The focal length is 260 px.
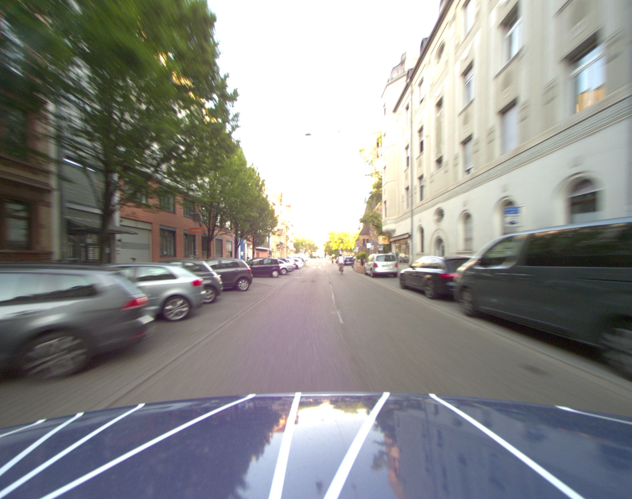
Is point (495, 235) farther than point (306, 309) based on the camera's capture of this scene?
Yes

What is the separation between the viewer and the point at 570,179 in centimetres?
845

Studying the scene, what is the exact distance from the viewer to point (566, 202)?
28.8 feet

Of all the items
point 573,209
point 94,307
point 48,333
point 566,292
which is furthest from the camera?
point 573,209

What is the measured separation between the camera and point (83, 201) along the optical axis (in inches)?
531

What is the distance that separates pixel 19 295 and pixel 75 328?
73 cm

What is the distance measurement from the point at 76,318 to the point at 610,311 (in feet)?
21.5

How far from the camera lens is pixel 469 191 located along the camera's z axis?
45.2 feet

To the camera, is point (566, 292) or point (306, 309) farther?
point (306, 309)

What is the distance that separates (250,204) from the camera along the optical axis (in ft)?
69.4

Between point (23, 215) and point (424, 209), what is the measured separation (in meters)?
22.6

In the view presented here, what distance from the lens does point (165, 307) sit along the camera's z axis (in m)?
5.87

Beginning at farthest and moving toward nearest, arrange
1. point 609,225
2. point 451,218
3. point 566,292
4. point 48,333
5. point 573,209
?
point 451,218 > point 573,209 > point 609,225 > point 566,292 > point 48,333

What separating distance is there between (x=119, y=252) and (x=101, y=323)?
613 inches

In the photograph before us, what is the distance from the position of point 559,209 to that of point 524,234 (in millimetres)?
1475

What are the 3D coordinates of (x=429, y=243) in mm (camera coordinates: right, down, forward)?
(7776, -338, 18754)

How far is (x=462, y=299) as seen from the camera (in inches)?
256

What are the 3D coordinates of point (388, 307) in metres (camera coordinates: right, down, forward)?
(2.19, 1.81, 8.09)

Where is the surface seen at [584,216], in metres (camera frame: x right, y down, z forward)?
(8.85, -1.07, 9.36)

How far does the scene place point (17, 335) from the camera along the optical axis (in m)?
2.77

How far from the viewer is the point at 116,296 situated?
3524mm

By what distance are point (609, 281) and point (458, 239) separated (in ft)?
40.4

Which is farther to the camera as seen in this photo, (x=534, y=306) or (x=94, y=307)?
(x=534, y=306)
